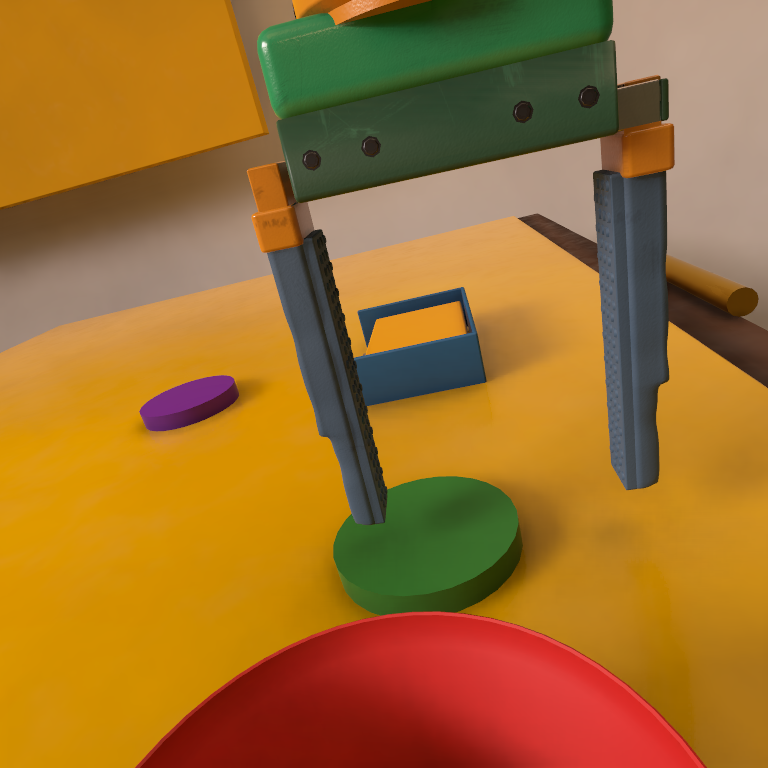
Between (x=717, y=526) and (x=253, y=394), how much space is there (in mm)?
331

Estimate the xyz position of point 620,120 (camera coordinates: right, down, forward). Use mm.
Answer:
(59, -66, 141)

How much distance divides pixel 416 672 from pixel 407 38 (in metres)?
0.144

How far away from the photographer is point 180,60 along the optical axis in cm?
102.8

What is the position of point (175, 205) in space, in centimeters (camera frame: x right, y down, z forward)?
(-47.5, -40.7, 129.1)

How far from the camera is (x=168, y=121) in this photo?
1.067 metres

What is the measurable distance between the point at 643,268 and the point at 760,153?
4.306 ft

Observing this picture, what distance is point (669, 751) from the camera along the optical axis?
0.091 metres

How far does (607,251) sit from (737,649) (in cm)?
11.1

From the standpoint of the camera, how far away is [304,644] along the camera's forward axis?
12.5 cm

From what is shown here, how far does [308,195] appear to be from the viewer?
145mm

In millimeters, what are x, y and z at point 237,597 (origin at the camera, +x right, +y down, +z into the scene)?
(-56, 82, 216)

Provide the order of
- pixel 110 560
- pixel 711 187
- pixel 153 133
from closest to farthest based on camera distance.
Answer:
pixel 110 560, pixel 153 133, pixel 711 187

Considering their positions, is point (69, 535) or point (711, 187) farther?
point (711, 187)

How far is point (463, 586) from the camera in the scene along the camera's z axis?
180mm

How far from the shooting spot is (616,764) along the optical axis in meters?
0.105

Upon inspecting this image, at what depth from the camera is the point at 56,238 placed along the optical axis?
4.394 feet

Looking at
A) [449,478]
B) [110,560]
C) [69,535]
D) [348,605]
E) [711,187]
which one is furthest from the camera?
[711,187]

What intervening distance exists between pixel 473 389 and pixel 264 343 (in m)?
0.304

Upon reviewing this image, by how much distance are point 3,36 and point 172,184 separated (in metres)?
0.374

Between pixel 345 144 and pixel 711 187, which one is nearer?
pixel 345 144

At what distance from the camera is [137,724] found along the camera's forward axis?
17.2 cm

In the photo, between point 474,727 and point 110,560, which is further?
point 110,560
